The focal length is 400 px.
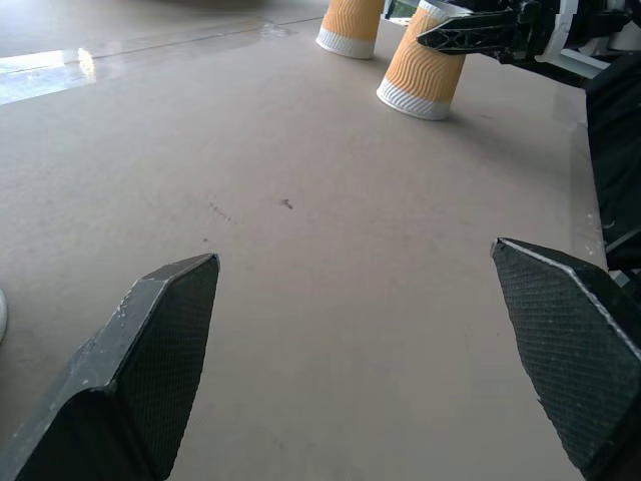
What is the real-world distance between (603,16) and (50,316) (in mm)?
397

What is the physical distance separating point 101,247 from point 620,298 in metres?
0.180

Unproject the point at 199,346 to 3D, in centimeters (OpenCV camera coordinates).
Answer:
(-2.7, 2.3, 8.6)

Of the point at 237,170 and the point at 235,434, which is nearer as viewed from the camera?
the point at 235,434

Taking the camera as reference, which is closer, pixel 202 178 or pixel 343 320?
pixel 343 320

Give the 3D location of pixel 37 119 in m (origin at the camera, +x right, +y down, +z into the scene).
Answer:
(-0.169, -0.074, 0.230)

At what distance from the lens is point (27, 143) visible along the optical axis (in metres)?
0.211

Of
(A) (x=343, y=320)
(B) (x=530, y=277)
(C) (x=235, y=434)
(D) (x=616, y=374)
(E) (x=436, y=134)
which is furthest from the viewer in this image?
(E) (x=436, y=134)

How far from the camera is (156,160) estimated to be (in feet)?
0.742

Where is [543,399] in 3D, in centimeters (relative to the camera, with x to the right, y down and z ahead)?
(4.5, 3.2, 8.0)

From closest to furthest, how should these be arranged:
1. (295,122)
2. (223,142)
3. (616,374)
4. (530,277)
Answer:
(616,374) < (530,277) < (223,142) < (295,122)

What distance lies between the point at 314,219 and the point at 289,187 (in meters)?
0.031

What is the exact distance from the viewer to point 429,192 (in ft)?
0.871

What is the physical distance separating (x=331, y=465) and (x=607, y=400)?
0.088 m

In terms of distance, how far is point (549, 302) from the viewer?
7.8 centimetres

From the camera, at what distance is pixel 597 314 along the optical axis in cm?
6.5

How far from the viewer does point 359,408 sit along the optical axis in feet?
0.463

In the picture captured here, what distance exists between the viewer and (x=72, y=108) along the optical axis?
0.247 metres

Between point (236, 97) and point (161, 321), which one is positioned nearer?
point (161, 321)

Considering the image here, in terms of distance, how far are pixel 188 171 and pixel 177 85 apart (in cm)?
12.1

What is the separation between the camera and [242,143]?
260 millimetres

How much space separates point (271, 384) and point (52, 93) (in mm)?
248

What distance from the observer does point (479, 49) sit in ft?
1.039
